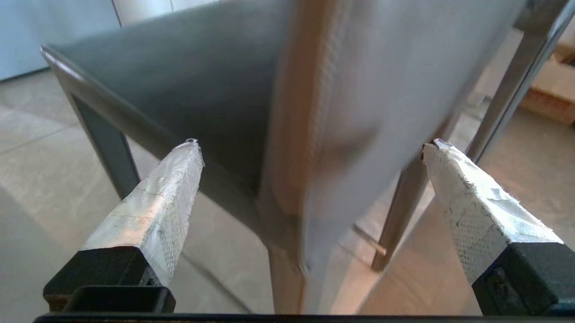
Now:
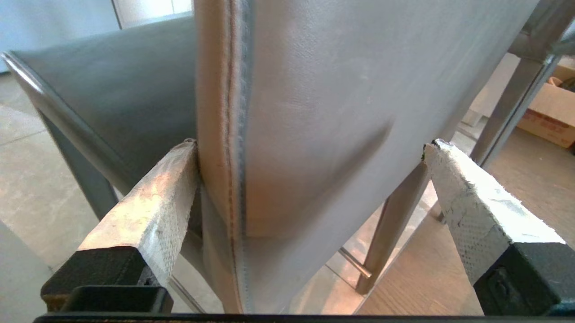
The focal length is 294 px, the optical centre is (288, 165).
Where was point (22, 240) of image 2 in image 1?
[47, 236]
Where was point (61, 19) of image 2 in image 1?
[64, 22]
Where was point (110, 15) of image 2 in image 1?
[111, 15]
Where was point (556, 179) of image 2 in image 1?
[561, 155]
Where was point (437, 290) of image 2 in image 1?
[449, 265]
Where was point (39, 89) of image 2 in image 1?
[80, 77]
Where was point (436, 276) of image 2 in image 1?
[448, 252]
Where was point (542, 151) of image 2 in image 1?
[545, 129]
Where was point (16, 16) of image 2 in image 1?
[21, 21]
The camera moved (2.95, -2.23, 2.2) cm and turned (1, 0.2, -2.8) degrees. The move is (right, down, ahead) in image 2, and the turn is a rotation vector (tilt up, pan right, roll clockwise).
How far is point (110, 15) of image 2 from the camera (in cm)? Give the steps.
In image 1: (111, 15)
Lens distortion: small
With the camera's turn undone = (111, 15) rotated by (-1, -0.2, 2.8) degrees = (119, 13)
Parallax in x = 119 - 110 = 9 px, too small to triangulate
Depth by eye ≈ 143.4 cm
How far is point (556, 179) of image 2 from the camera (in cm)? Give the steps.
In image 1: (561, 155)
Lens distortion: small
With the camera's turn undone = (561, 155) rotated by (-1, -0.2, 2.8) degrees = (559, 173)
Parallax in y = 173 - 179 = -6 px, too small to triangulate
Depth by eye ≈ 118.2 cm
